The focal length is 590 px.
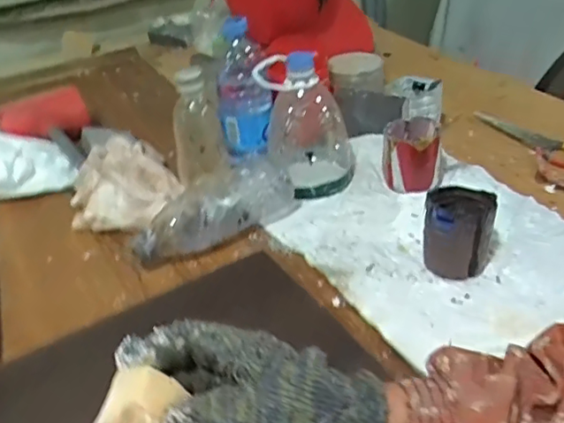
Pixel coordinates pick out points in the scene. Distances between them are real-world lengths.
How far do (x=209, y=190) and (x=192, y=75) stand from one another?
0.126 metres

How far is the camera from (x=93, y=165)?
75.4cm

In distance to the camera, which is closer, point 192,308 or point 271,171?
point 192,308

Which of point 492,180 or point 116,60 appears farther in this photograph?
point 116,60

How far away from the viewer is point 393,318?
556mm

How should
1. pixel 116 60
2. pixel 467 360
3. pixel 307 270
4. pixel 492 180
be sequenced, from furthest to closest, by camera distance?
pixel 116 60
pixel 492 180
pixel 307 270
pixel 467 360

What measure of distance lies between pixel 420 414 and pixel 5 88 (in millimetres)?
998

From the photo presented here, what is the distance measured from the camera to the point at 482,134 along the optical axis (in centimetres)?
79.5

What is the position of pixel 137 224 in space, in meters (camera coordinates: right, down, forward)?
(-0.172, 0.015, 0.701)

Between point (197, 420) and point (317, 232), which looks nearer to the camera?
point (197, 420)

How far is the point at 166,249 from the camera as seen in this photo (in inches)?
25.66

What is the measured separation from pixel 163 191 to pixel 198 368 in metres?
0.403

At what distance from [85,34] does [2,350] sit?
828 mm

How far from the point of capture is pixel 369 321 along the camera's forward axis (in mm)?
558

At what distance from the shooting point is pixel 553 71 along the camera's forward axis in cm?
200.6

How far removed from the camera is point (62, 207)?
0.746 meters

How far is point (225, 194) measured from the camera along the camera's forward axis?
0.628 m

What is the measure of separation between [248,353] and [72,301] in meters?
0.357

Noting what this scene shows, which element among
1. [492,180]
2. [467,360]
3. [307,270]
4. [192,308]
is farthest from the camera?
[492,180]

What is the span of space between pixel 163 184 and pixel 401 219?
29.3cm

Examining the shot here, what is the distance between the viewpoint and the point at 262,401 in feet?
0.987

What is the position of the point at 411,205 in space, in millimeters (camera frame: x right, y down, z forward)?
(153, -7, 696)

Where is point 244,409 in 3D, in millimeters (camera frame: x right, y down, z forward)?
(-19, 100, 299)
